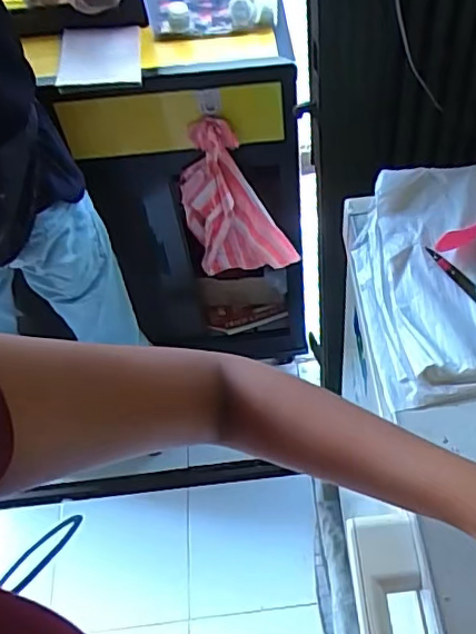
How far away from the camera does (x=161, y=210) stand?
1.354 metres

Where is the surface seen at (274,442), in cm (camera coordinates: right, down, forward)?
(2.4, 8.1, 39.8)

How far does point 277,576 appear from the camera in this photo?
54.42 inches

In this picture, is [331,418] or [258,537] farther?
[258,537]

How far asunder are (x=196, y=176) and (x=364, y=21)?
1.848 ft

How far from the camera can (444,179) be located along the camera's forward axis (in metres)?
0.638

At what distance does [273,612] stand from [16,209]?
98.6 centimetres

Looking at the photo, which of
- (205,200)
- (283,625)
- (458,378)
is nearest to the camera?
(458,378)

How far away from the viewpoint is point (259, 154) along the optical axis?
1161 millimetres

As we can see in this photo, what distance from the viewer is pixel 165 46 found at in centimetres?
111.1

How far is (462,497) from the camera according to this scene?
13.02 inches

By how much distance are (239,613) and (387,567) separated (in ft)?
3.364

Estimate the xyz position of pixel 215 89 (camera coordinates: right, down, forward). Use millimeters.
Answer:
(-34, -376, 1063)

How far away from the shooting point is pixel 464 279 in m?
0.557

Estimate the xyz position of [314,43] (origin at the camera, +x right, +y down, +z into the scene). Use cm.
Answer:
(8.6, -30.0, 69.6)

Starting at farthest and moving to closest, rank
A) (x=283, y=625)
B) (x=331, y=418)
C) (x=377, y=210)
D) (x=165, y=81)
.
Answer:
(x=283, y=625)
(x=165, y=81)
(x=377, y=210)
(x=331, y=418)

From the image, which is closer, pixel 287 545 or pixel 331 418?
pixel 331 418

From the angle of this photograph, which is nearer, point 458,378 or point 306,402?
point 306,402

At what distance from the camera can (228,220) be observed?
121.5cm

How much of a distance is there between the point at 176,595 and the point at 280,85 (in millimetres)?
1082

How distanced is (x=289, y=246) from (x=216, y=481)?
629mm

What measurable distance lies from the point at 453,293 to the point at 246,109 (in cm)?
65.7

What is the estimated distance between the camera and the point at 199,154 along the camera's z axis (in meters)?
1.135
